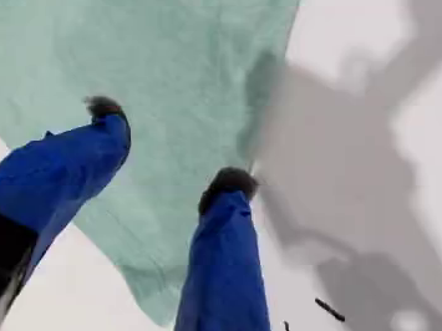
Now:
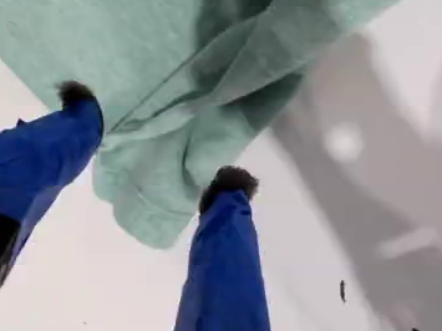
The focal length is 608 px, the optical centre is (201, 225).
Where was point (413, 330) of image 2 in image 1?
[317, 302]
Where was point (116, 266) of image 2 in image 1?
[84, 297]
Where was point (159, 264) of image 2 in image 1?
[116, 285]
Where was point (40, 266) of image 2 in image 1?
[27, 312]
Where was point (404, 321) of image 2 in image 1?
[308, 295]
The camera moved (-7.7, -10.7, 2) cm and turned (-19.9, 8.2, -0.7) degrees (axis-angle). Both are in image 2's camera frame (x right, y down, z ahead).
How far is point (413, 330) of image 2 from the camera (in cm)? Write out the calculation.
Same point in image 1: (317, 302)
Lens distortion: small
With the camera's turn undone = (317, 302) rotated by (19.9, -8.2, 0.7) degrees = (229, 89)
Parallax in y = 89 − 330 = -241 px
Pixels from centre = 89 − 225 = -136 px
Depth = (focal length × move down − pixels from centre × move ahead) / parallax = (608 × (-10.7) − (-136) × 2) / (-241) = (-6505.6 − (-272)) / (-241) = -6233.6 / (-241) = 25.9 cm
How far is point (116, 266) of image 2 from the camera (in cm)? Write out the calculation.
Same point in image 1: (84, 297)
Lens distortion: small
With the camera's turn undone = (84, 297) rotated by (19.9, -8.2, 0.7) degrees = (-13, 79)
Parallax in y = 79 − 266 = -187 px
Pixels from centre = 79 − 225 = -146 px
Depth = (focal length × move down − pixels from centre × move ahead) / parallax = (608 × (-10.7) − (-146) × 2) / (-187) = (-6505.6 − (-292)) / (-187) = -6213.6 / (-187) = 33.2 cm
